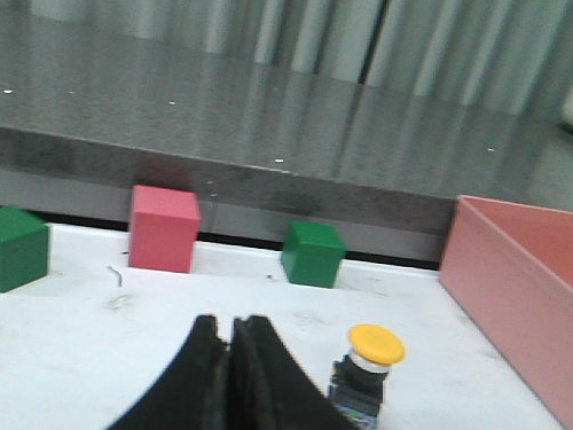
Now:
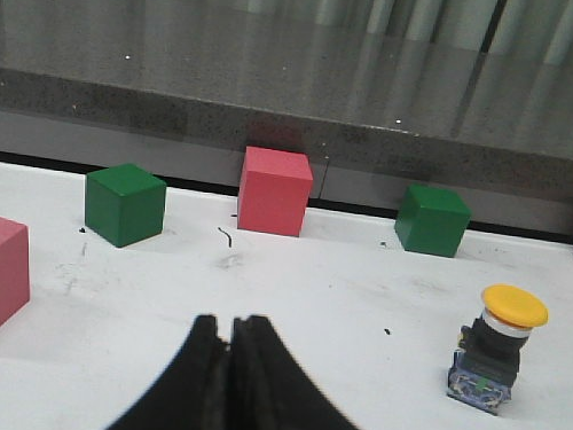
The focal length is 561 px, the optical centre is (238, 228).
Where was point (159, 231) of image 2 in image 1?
[45, 273]
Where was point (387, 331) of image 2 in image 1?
hidden
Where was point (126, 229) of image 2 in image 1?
[9, 275]
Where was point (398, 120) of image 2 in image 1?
[279, 160]
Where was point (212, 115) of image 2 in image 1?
[99, 154]
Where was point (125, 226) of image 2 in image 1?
[8, 271]
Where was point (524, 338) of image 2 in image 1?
[385, 373]
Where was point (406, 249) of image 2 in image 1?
[290, 281]
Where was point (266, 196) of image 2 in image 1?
[155, 236]
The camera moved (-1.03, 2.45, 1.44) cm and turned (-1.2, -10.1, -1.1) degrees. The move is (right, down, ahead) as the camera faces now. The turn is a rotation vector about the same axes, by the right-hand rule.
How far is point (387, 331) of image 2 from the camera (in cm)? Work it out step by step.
Match in image 1: hidden, so can't triangulate
Estimated depth ≈ 42.1 cm
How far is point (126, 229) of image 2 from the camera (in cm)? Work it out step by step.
Match in image 1: (9, 275)
Lens distortion: small
Without the rotation = (9, 275) rotated by (1.2, 10.1, 1.1) degrees = (117, 258)
Parallax in y = 258 - 229 = 29 px
Pixels from centre = 258 - 228 = 30 px
Depth = (focal length · move down - pixels from centre · move ahead) / parallax = (561 · 2.45 - 30 · 1.44) / 29 = (1374.45 - 43.2) / 29 = 1331.25 / 29 = 45.9 cm
